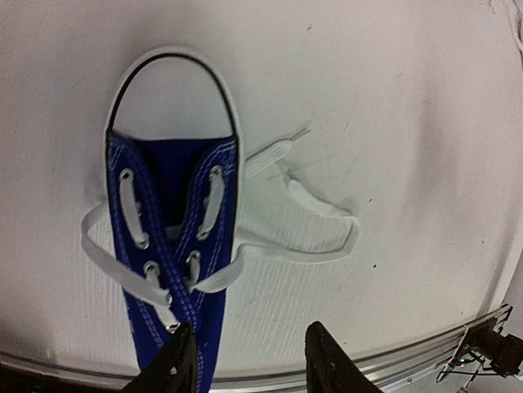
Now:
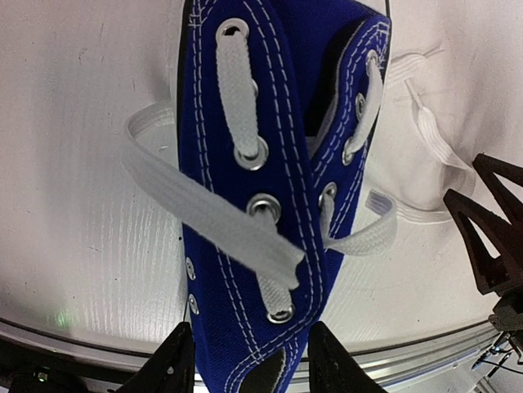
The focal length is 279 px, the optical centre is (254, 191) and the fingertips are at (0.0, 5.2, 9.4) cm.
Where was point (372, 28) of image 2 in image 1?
[212, 153]
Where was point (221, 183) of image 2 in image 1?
[130, 256]
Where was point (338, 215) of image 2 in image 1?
[209, 268]
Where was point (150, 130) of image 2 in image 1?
[99, 220]
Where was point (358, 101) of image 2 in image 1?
[206, 201]
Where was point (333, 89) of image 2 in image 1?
[186, 199]
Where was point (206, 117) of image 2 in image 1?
[120, 222]
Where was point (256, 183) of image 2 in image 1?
[146, 255]
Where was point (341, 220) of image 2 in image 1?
[211, 271]
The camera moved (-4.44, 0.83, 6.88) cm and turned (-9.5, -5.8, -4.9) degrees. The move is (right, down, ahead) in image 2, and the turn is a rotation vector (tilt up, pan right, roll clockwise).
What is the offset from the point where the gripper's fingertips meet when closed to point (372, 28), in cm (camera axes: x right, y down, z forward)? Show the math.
Same point in image 1: (212, 153)
Lens distortion: too large to triangulate
Depth by eye ~ 7.6 cm
Right of the camera ~ 3.9 cm
Down from the camera ~ -5.4 cm
Offset = (right, down, depth) - fingertips = (3.9, -5.4, 7.6) - (0.0, 5.2, 9.4) = (3.9, -10.6, -1.8) cm
Would closing now pinch that exact spot? no
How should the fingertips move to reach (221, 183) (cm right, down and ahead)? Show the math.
Same point in image 1: (130, 256)
Lens distortion: too large to triangulate
Depth by eye ~ 7.7 cm
Right of the camera = (x - centre x) * depth / focal length = (221 - 254) * 7.7 / 279 = -0.9 cm
Down from the camera = (y - centre y) * depth / focal length = (183 - 191) * 7.7 / 279 = -0.2 cm
Offset = (right, down, depth) - fingertips = (-0.9, -0.2, 7.7) - (0.0, 5.2, 9.4) = (-0.9, -5.4, -1.7) cm
Would closing now pinch that exact spot? no
